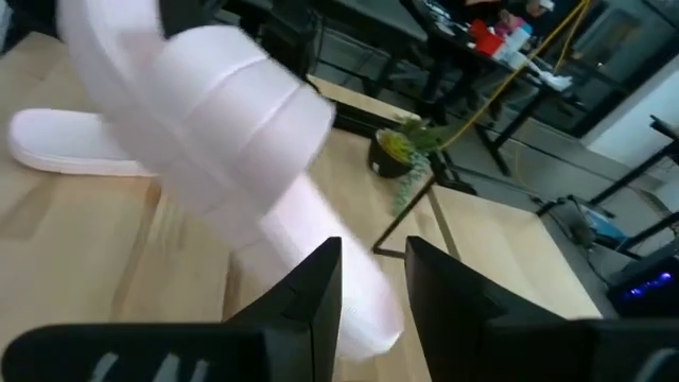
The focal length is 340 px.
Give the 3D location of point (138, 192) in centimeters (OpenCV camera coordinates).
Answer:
(-24.4, 0.2, 40.1)

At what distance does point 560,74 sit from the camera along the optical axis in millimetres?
2894

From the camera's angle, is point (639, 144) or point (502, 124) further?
point (639, 144)

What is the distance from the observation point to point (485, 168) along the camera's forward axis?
3155mm

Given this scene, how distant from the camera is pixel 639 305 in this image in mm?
2415

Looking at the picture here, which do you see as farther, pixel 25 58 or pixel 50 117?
pixel 25 58

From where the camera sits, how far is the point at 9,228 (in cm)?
31.6

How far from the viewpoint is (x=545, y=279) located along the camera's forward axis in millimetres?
396

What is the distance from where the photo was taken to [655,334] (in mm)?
35

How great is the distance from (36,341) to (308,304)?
0.126ft

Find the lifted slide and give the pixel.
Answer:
(212, 127)

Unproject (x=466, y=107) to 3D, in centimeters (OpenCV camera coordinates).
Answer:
(131.0, -91.6, 376.6)

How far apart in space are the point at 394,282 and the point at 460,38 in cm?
229.4

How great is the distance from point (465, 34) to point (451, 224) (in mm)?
2390

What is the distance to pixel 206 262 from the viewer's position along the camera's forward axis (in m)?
0.38

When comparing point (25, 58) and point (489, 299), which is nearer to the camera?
point (489, 299)

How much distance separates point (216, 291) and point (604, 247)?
3.51 metres

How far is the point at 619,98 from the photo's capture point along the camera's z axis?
433.6cm
